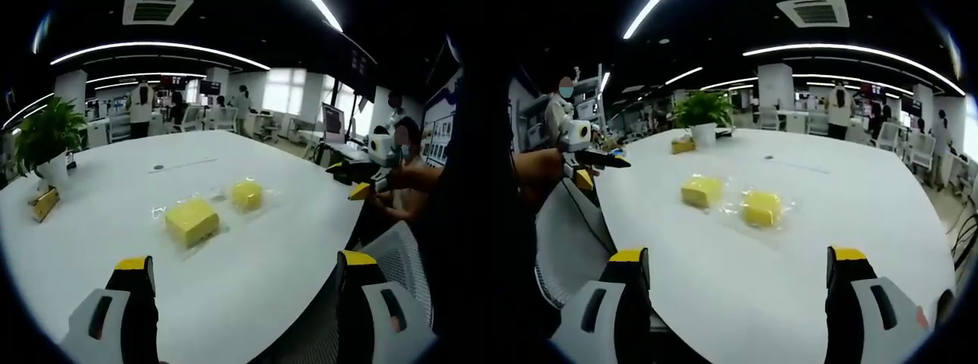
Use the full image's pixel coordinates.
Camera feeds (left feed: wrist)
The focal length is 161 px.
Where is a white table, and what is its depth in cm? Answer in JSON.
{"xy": [114, 190], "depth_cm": 36.4}
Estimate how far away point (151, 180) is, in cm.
44.5
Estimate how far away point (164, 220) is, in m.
0.310
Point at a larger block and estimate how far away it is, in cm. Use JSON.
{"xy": [192, 220], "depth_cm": 27.2}
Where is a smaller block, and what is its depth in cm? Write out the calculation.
Location: (246, 195)
Opposite edges: (230, 196), (262, 196)
Size in pixels = 262 − 230 = 32 px
Real size ≈ 8.1 cm
Depth = focal length × real size ÷ size in pixels = 161 × 8.1 ÷ 32 = 40.8 cm
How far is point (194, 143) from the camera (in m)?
0.849
